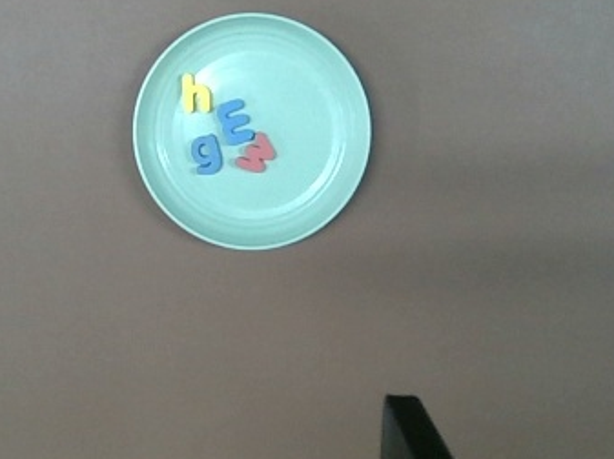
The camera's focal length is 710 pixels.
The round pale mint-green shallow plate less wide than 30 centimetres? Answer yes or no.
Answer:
Yes.
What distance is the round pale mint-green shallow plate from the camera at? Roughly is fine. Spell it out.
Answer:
Sixty-one centimetres.
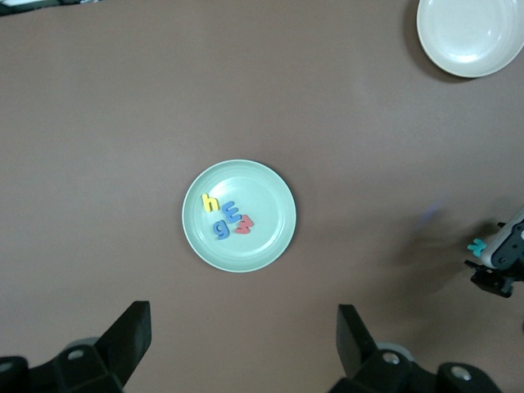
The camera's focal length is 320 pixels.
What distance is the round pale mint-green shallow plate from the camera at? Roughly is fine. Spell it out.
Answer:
Fifty-seven centimetres.
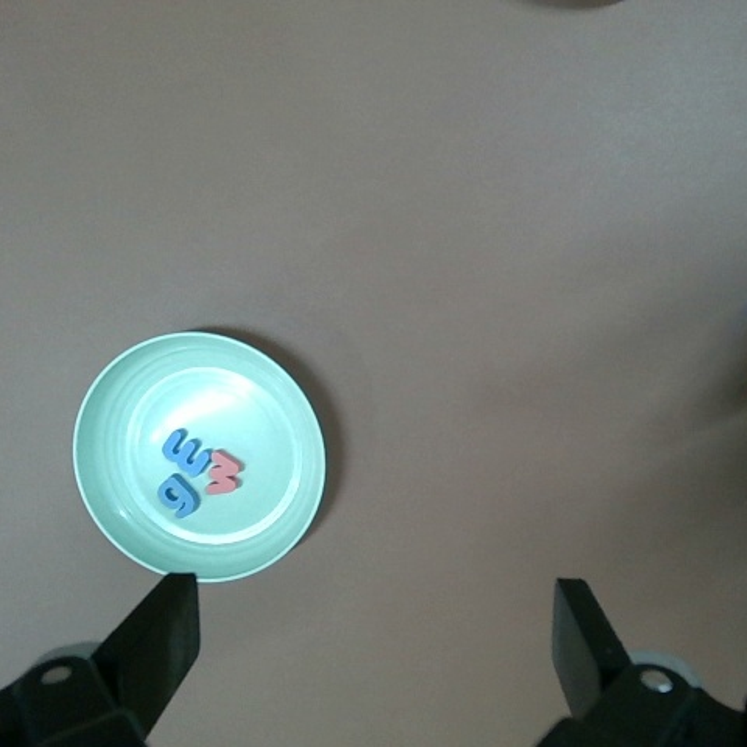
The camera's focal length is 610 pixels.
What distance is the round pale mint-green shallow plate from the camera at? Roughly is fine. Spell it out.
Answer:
Forty-eight centimetres.
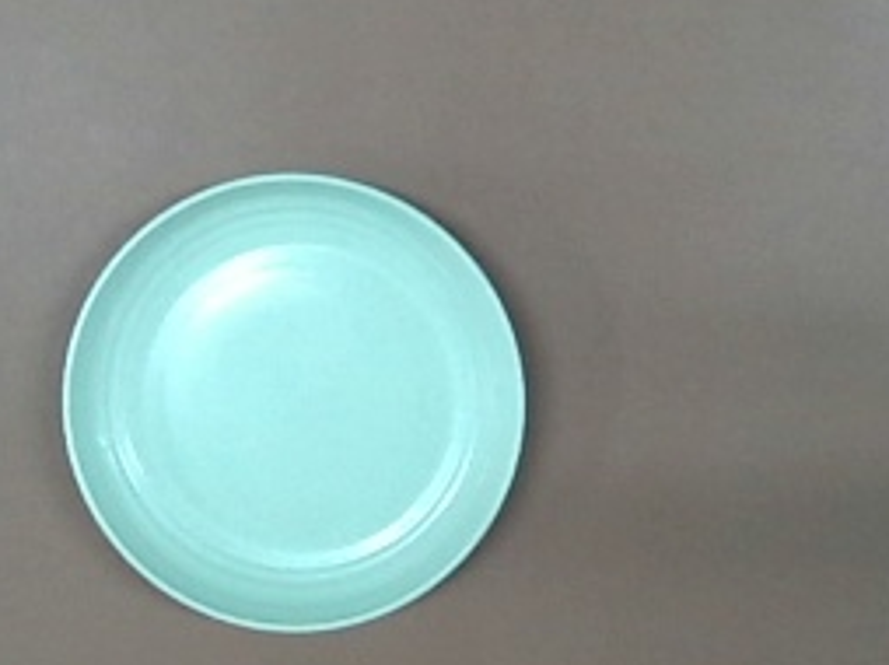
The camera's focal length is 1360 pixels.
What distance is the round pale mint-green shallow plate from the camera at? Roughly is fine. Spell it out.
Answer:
Sixty centimetres.
